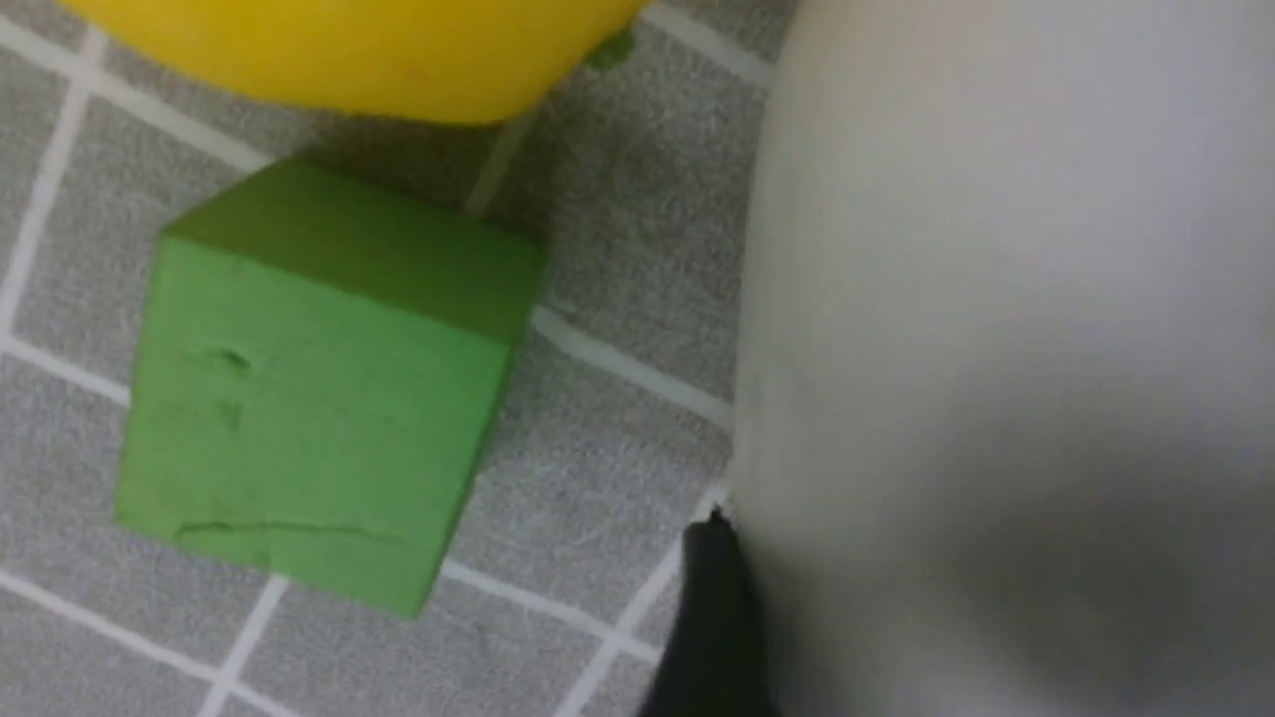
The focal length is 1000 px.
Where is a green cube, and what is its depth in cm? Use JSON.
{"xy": [341, 298], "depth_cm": 9.8}
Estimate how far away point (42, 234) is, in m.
0.14
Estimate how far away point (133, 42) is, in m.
0.08
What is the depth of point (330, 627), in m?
0.15
